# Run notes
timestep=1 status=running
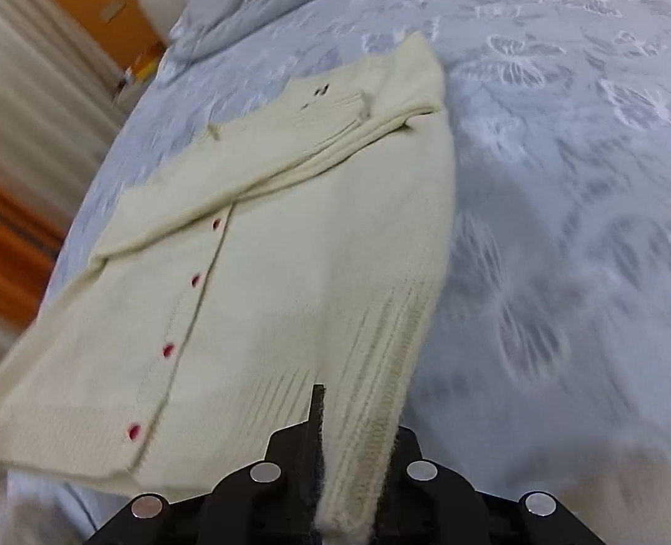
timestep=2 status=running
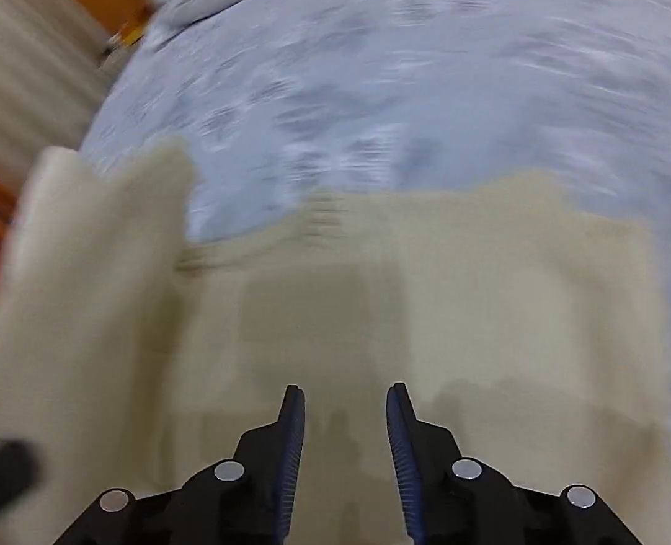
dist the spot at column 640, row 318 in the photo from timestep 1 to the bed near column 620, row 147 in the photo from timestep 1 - 6.0 in
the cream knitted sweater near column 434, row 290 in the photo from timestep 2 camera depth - 8.5 in
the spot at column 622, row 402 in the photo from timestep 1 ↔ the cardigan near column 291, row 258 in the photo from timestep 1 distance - 8.7 in
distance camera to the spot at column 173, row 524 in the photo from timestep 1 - 2.4 in
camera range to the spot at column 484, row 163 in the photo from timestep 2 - 10.0 in
